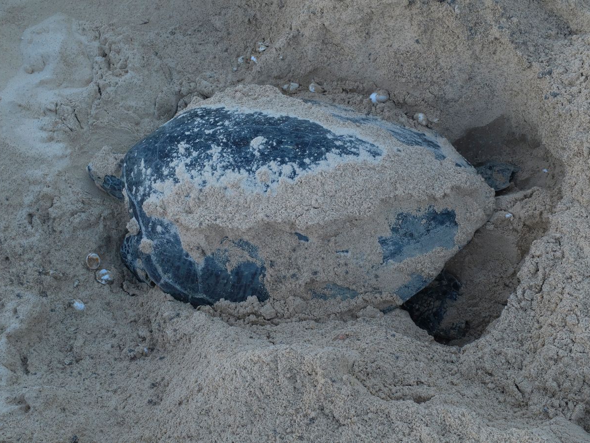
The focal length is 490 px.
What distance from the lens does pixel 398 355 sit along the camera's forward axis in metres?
1.77

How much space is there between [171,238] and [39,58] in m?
1.50

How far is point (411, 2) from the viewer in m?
2.51

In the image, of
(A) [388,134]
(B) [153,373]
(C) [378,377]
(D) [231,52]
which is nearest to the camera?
(C) [378,377]

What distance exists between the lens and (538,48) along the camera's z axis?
7.76ft

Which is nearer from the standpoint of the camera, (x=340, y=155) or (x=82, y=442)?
(x=82, y=442)

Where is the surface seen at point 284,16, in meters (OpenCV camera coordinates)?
(-0.06, -1.23, 2.92)

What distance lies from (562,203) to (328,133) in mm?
1022

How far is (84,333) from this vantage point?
7.09ft

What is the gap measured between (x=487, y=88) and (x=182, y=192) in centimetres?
163

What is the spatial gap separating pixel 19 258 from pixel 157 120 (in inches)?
42.5

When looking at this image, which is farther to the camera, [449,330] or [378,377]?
[449,330]

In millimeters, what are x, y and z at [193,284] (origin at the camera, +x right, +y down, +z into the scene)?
(-463, 289, 2225)

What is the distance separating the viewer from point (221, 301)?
2.20 meters

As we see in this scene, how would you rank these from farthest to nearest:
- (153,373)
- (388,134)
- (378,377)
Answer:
(388,134)
(153,373)
(378,377)

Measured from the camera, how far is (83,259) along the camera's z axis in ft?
7.89

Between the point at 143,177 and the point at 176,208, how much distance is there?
0.97 feet

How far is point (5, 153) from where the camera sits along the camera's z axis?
251cm

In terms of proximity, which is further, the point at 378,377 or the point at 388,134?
the point at 388,134

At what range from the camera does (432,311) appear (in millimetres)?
2318

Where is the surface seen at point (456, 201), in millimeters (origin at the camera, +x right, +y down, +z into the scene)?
(732, -93, 2230)

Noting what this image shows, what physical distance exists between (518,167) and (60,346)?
7.73 ft

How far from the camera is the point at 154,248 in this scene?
227 centimetres
